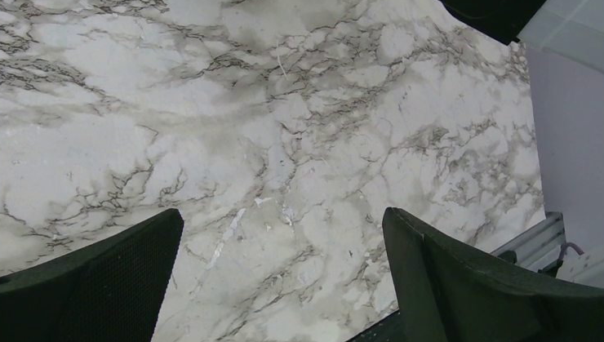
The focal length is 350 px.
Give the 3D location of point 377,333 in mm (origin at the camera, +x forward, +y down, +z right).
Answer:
(420, 194, 90)

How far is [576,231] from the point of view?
715 mm

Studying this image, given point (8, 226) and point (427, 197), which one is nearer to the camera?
point (8, 226)

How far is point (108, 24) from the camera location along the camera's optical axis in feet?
0.87

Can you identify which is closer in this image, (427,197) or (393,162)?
(393,162)

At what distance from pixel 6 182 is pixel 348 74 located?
0.33 m

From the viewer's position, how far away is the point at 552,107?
2.267ft

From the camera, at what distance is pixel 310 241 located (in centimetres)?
36.8

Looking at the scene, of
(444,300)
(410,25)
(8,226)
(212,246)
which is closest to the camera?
(444,300)

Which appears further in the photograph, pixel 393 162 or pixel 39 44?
pixel 393 162

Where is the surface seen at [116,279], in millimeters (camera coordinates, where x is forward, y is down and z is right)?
(94, 29, -50)

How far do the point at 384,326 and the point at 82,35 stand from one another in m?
0.43

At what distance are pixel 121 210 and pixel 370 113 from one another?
288mm

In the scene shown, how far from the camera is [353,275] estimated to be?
15.78 inches

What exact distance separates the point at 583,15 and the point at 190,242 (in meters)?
0.31

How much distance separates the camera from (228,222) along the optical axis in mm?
316

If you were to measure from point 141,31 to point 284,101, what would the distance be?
5.51 inches

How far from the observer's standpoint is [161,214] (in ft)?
0.43

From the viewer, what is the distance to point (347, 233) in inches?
15.64

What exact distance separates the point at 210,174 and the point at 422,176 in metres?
0.30

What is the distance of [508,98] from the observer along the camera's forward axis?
2.068 feet

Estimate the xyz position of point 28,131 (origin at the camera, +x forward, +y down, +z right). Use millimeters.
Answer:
(234, -26, -185)

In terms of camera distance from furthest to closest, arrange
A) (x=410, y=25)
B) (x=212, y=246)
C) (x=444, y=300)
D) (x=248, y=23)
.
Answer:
(x=410, y=25) → (x=248, y=23) → (x=212, y=246) → (x=444, y=300)
